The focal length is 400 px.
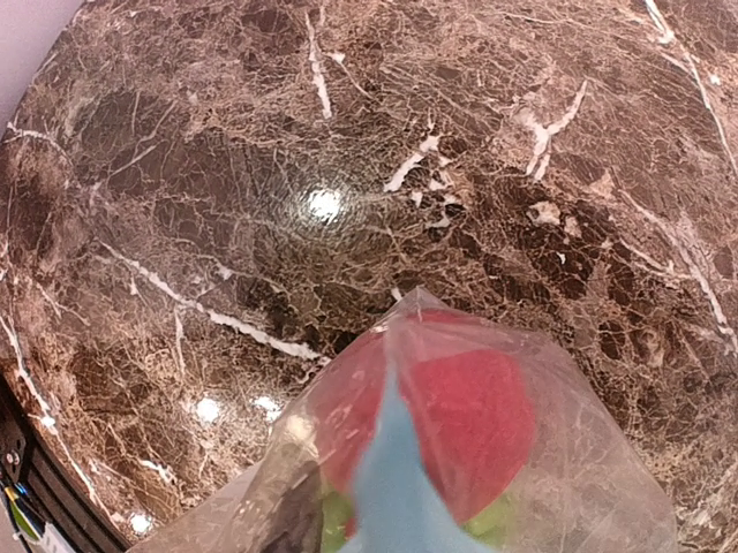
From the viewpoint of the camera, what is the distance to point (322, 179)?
0.20 meters

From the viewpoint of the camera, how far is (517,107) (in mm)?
180

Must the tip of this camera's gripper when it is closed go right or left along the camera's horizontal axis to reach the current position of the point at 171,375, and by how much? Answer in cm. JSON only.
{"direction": "left", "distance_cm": 11.1}

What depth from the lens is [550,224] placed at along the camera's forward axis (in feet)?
0.57

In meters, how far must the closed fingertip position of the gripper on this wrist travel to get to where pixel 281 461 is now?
0.11

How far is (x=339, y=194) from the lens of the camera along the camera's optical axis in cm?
19.7

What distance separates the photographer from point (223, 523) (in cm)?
19.4

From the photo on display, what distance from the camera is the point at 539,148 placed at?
176 mm

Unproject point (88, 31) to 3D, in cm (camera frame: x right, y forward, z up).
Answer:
(-26.5, 27.1, 24.0)

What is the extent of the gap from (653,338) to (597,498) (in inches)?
3.39

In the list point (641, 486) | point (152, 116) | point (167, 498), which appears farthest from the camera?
point (152, 116)

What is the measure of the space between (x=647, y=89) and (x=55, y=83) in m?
0.48

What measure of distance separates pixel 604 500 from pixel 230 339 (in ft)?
0.71

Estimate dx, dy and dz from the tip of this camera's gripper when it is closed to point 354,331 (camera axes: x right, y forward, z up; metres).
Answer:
(-0.002, 0.095, 0.026)

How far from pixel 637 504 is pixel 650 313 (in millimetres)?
102

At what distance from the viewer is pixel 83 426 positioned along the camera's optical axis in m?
0.23

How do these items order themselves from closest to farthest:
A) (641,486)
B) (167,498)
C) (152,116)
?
(641,486) < (167,498) < (152,116)

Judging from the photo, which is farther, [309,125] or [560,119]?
[309,125]

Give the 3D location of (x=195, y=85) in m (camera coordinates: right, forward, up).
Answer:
(-0.108, 0.226, 0.127)

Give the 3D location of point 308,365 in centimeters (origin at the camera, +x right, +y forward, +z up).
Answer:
(-2.5, 19.3, -4.4)

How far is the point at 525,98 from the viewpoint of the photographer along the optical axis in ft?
0.59

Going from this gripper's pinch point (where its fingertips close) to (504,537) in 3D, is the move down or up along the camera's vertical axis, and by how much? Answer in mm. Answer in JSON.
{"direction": "down", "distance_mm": 80}

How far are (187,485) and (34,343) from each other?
0.598 ft

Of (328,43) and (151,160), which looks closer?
(328,43)

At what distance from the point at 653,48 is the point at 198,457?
36.6 cm

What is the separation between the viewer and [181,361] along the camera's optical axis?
209 millimetres
